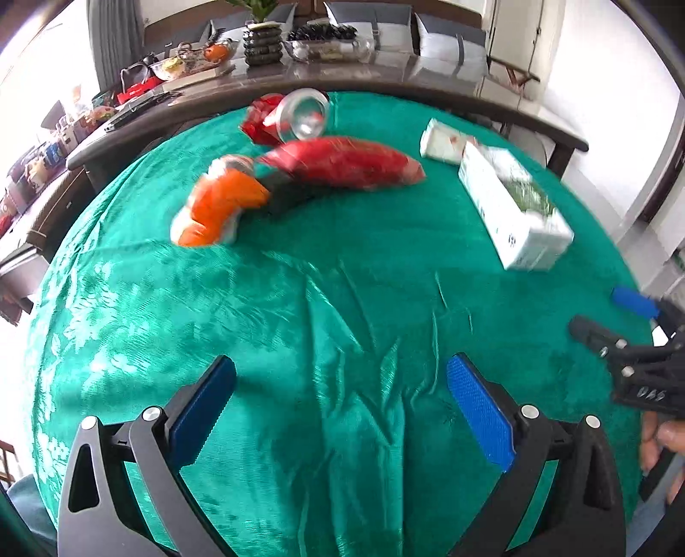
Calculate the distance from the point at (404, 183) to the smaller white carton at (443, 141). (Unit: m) About 0.073 m.
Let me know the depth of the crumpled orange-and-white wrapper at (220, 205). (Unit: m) About 0.107 m.
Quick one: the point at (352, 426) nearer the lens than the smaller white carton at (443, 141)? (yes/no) Yes.
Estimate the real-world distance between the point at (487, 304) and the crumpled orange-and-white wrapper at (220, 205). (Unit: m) About 0.153 m.
